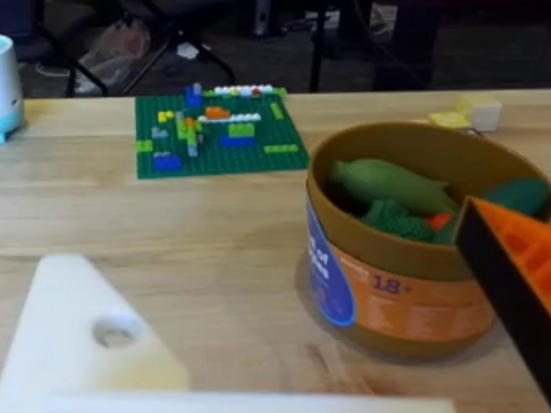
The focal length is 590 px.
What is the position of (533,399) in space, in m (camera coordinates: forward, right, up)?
(0.380, 0.150, -0.113)

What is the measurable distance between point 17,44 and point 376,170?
6.522 ft

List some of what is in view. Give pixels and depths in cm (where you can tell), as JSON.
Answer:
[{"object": "orange-brown bucket", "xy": [388, 300], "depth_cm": 36.1}, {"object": "plain white holder", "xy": [73, 350]}]

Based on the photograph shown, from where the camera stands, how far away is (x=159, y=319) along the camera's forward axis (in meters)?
0.40

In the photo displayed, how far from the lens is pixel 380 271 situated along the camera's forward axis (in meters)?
0.35

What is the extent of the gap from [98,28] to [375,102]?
2.54 metres

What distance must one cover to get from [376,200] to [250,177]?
0.17 meters

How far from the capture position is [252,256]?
463mm

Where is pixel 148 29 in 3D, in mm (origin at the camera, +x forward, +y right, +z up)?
(2911, -643, 898)

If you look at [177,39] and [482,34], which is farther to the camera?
[482,34]

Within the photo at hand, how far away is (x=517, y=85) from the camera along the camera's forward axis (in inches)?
111.47

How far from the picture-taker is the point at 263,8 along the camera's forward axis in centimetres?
321.4

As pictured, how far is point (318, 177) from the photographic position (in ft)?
1.32

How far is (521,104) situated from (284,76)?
2.20 m

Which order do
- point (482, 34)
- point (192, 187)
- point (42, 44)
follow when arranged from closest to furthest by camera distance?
point (192, 187), point (42, 44), point (482, 34)

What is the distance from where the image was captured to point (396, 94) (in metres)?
0.71

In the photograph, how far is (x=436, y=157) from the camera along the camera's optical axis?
1.442 ft
